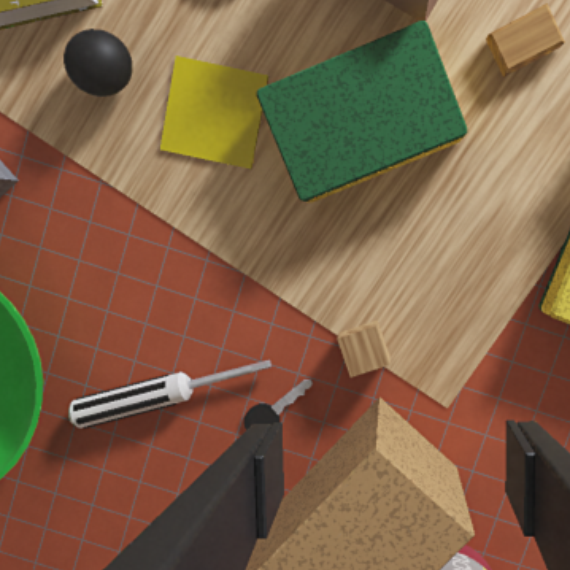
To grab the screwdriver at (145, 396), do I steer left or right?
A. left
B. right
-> A. left
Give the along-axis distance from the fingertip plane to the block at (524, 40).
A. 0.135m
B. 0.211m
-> B. 0.211m
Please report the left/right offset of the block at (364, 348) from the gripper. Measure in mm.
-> left by 15mm
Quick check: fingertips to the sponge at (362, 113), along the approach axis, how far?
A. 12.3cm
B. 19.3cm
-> B. 19.3cm
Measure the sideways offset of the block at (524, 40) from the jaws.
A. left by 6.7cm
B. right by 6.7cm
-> B. right by 6.7cm
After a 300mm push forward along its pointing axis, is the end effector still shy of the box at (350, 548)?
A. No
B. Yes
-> A. No
